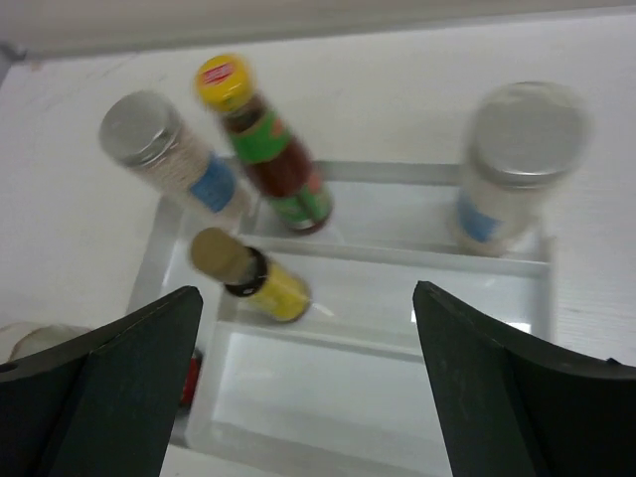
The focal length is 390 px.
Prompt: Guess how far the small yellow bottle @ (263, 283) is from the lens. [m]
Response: 0.264 m.

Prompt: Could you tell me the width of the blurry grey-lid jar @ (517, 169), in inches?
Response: 2.0 in.

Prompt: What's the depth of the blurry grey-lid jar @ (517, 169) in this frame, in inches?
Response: 7.9 in.

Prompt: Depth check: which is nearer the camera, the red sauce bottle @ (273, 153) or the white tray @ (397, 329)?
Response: The red sauce bottle.

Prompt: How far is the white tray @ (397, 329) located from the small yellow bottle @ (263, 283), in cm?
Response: 13.4 cm.

